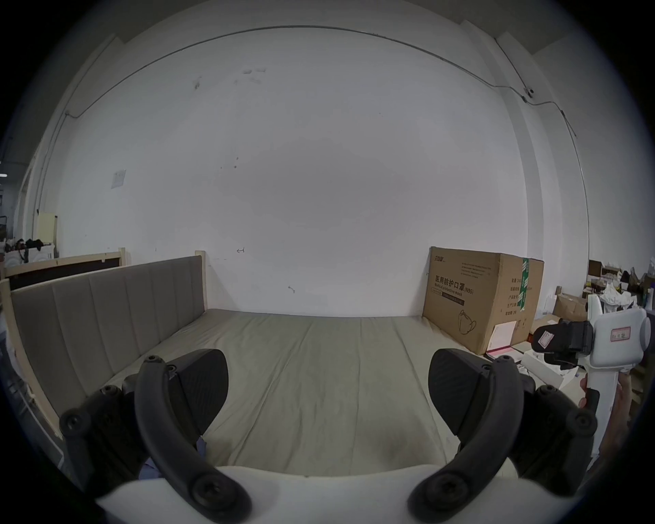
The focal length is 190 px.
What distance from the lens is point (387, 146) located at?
1.136m

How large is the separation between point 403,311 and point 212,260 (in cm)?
133.7

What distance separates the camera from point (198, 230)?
108.7 centimetres

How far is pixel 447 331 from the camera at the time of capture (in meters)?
0.975

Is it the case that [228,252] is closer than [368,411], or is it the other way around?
[368,411]

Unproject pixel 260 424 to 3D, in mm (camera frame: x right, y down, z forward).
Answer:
(-172, 412, 360)

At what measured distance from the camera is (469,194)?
1.225 meters

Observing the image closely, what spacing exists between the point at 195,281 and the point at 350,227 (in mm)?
998

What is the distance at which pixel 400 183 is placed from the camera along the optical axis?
117.2 cm

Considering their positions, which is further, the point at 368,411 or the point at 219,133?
the point at 219,133

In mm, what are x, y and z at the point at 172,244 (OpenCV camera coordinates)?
(-1087, -131, 1075)

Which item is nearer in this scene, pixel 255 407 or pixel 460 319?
pixel 255 407

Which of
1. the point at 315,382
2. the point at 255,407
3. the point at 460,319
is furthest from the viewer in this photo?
the point at 460,319

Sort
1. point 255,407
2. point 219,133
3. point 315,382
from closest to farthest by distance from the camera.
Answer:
1. point 255,407
2. point 315,382
3. point 219,133

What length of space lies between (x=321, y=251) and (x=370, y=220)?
36.7cm

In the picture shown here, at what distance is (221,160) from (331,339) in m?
1.286

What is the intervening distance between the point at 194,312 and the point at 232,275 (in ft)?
1.104

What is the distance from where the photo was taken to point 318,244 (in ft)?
3.842

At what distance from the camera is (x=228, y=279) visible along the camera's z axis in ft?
3.735

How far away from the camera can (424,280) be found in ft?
4.153

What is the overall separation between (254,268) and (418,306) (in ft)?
3.787

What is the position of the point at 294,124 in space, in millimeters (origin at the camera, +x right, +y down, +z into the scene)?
(-223, -925, 1069)

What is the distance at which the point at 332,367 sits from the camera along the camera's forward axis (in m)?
0.659
